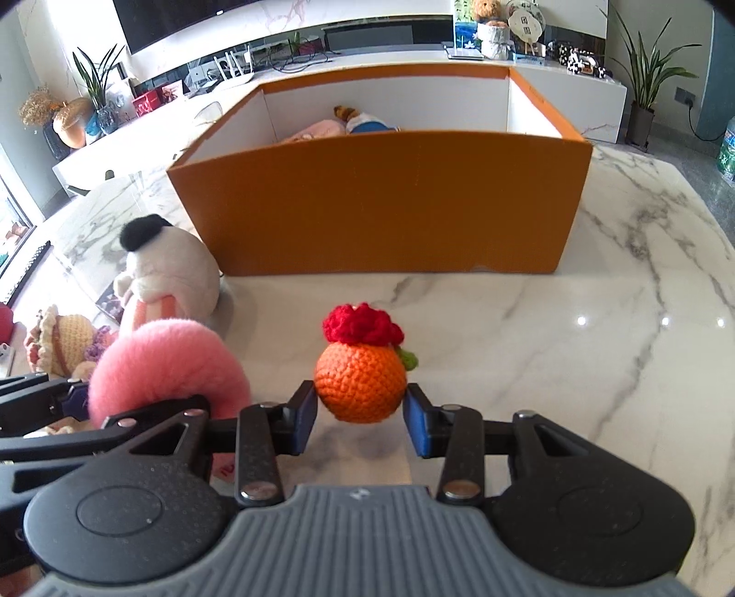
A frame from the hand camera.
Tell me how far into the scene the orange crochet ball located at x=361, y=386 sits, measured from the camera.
0.117 metres.
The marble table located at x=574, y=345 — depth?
0.210 metres.
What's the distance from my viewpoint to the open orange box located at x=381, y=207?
0.222 metres.
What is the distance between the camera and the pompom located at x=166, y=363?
0.123 metres.
